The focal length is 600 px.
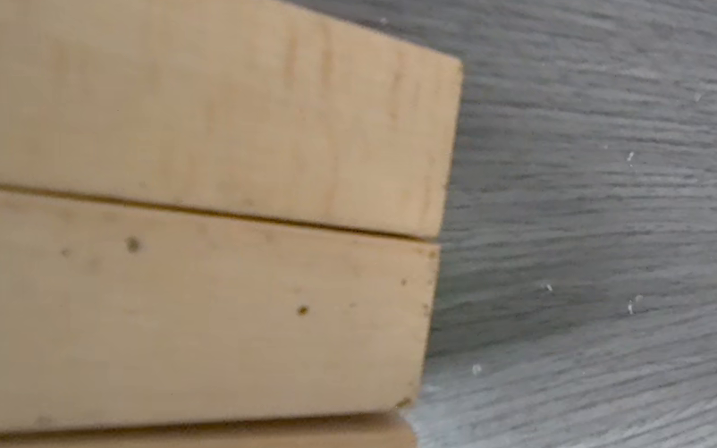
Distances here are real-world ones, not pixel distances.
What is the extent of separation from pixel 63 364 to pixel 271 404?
0.02 m

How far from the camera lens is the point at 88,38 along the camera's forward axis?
0.07 metres

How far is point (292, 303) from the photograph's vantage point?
0.09 metres

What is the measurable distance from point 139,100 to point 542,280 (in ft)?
0.24

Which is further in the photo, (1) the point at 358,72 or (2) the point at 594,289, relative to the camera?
(2) the point at 594,289

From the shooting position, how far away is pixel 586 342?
0.12 m

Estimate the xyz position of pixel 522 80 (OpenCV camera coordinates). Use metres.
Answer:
(0.030, -0.025, 0.108)

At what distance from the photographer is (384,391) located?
0.09 metres

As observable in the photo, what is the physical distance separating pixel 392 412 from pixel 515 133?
0.169 feet

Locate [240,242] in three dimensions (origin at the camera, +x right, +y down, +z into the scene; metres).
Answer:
(-0.013, 0.002, 0.082)

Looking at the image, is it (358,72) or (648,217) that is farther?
(648,217)

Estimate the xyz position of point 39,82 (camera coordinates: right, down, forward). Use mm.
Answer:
(-30, -13, 74)

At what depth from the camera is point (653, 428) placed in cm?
13.1

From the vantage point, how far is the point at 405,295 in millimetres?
90

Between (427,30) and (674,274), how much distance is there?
78mm

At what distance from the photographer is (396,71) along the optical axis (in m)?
0.09

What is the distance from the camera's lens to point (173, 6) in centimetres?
7.7

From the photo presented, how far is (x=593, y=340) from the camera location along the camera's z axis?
0.399 ft

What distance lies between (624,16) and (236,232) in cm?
8.5

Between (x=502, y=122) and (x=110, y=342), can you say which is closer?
(x=110, y=342)

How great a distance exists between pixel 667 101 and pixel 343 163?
7.9cm
